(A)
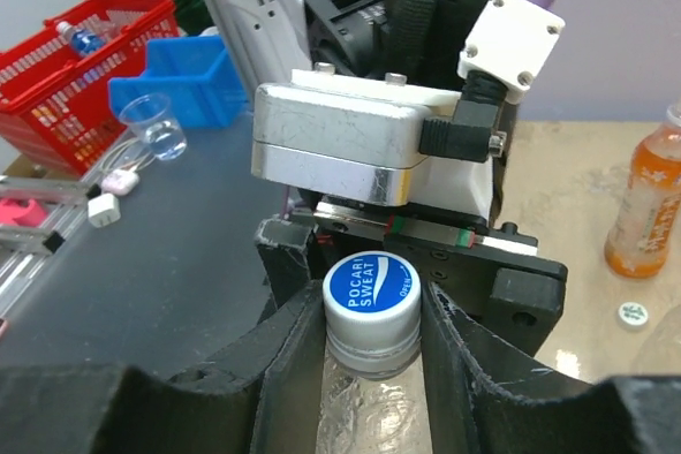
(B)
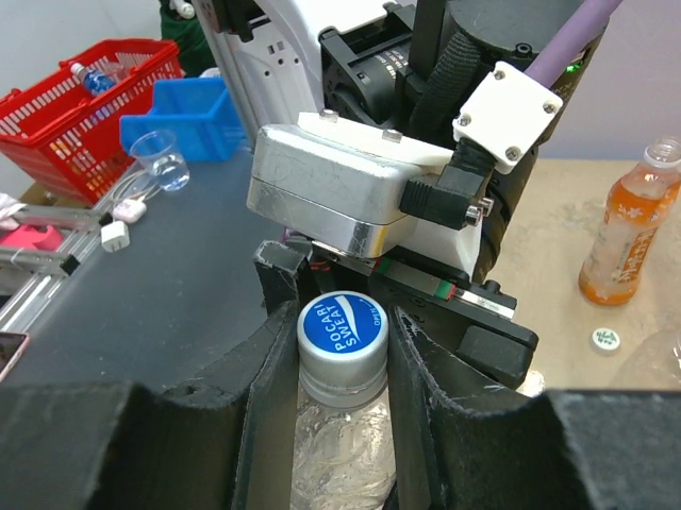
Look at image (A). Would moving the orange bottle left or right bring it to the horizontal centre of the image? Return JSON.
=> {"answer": "left"}
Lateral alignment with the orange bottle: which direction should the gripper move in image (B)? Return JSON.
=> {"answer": "right"}
